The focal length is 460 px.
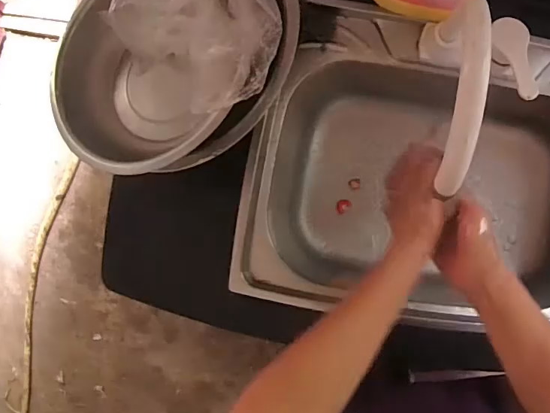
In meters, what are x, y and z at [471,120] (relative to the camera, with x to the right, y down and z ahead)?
(0.138, -0.059, 0.300)

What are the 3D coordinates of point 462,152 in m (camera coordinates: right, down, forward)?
(0.134, -0.037, 0.311)

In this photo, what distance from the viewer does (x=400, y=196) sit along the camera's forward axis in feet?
1.63

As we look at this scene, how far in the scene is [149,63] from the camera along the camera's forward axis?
0.56m

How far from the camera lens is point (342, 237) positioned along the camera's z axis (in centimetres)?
75.9

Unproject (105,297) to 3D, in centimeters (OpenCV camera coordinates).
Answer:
(-55.0, 30.2, 138.0)

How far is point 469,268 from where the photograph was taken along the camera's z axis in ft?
1.42

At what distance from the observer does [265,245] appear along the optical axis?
616 mm

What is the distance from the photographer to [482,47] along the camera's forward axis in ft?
0.93

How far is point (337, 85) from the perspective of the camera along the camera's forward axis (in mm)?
724

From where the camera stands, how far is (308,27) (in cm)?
58.3

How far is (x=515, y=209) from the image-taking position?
68.5 cm
